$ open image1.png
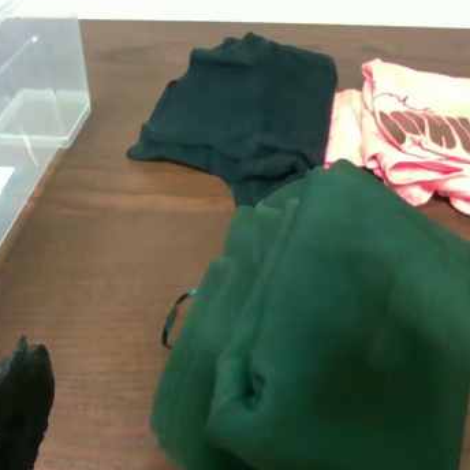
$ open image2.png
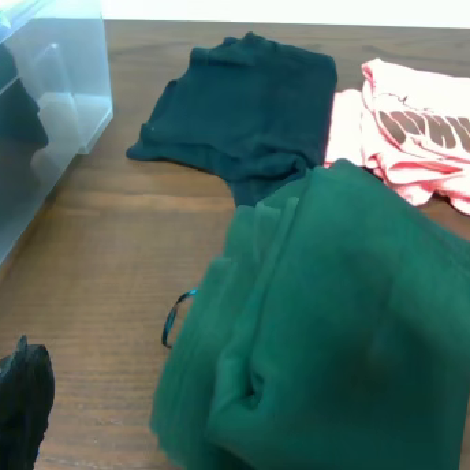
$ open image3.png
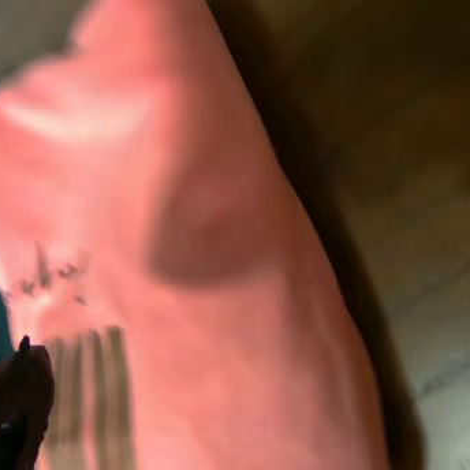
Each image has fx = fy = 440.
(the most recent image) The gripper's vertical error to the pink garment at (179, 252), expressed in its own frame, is 1.9cm up.
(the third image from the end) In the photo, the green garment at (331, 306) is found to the right of the gripper.
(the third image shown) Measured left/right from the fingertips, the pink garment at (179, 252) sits 2.2cm left.
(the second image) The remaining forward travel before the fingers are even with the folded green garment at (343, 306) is 8.3cm.
